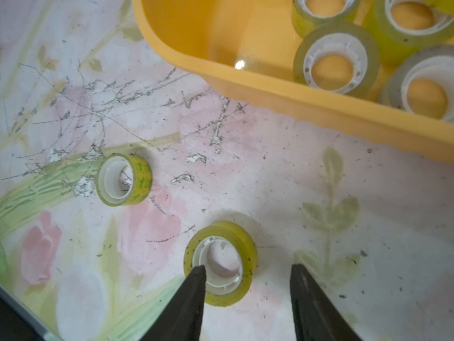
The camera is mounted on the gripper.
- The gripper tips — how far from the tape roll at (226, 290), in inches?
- Measured at the fingertips, my distance to the tape roll at (226, 290) is 1.6 inches.
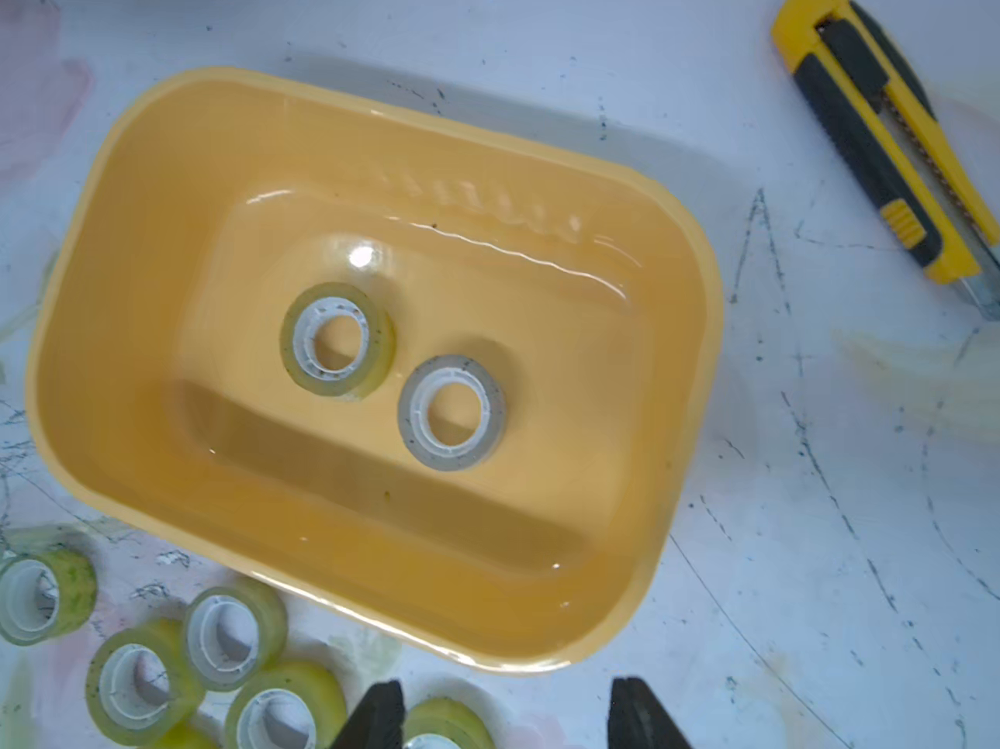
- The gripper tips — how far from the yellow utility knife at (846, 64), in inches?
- Measured at the fingertips, my distance to the yellow utility knife at (846, 64) is 10.3 inches.
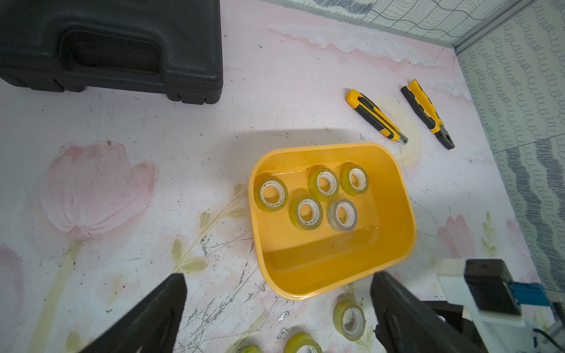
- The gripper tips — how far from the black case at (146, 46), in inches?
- Measured at the fingertips, my distance to the black case at (146, 46) is 11.2 inches.
